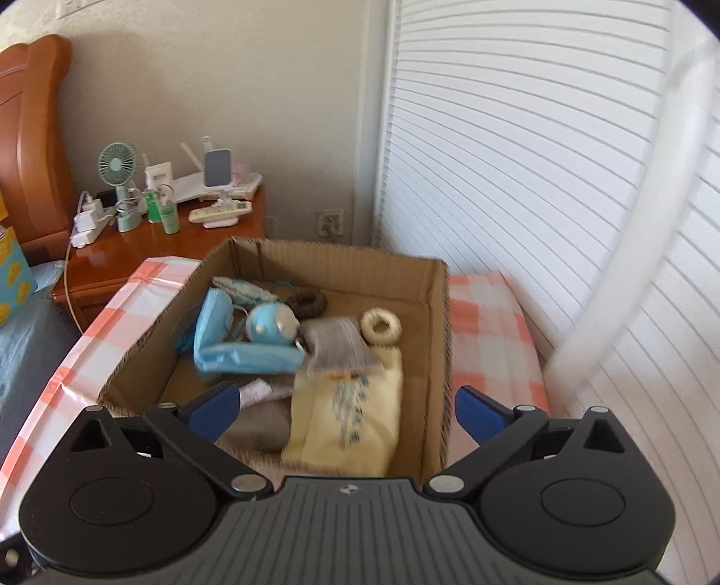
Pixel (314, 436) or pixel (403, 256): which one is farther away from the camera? pixel (403, 256)
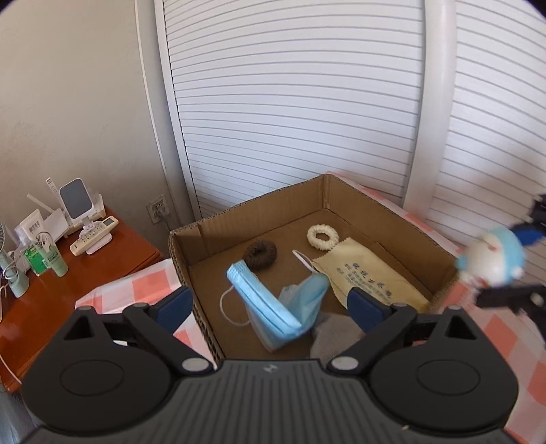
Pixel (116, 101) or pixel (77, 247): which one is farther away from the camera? pixel (116, 101)
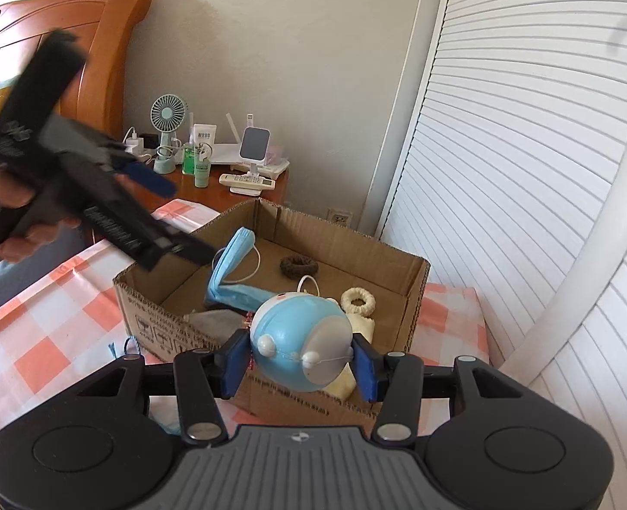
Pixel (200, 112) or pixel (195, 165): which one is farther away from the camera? pixel (200, 112)
